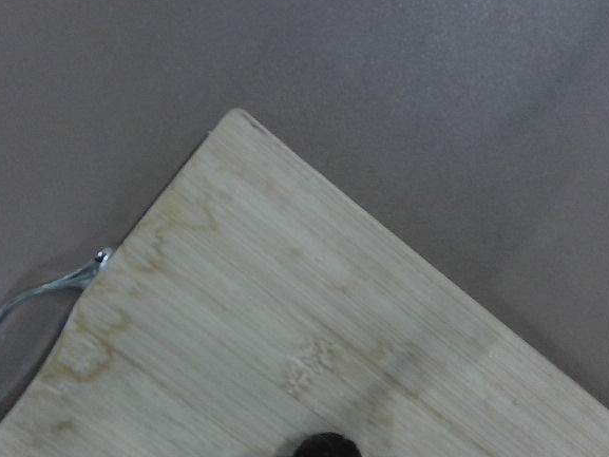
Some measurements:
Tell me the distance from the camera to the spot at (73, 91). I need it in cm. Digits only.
16.3
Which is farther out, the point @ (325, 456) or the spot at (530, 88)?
spot at (530, 88)
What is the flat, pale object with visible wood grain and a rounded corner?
A wooden board, likely a cutting board
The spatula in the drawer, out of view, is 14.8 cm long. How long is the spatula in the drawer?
14.8 cm
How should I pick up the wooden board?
Clear anything resting on it first, then grip it firmly by its edges and keep it level.
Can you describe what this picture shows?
A light wooden board with some faint stains lies on a plain grey surface, with a curved metal piece at its left edge and a dark object partly visible at the bottom.
